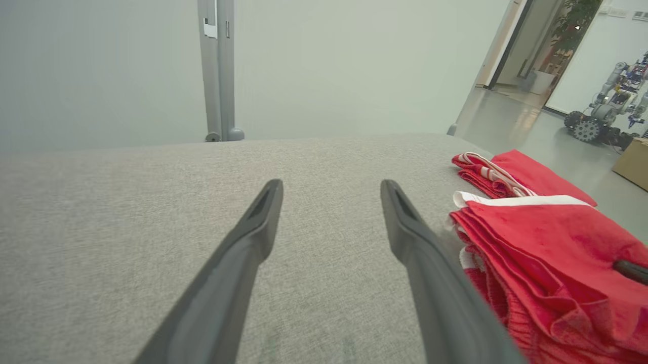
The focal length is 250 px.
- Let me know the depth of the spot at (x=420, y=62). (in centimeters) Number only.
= 86.5
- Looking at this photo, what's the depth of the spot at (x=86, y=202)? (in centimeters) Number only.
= 21.0
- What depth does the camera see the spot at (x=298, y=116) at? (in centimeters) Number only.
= 75.2
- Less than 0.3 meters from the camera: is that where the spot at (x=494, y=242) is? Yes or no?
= Yes
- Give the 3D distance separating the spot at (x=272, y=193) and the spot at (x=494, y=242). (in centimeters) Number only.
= 20.0
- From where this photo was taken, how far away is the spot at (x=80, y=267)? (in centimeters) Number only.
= 16.2
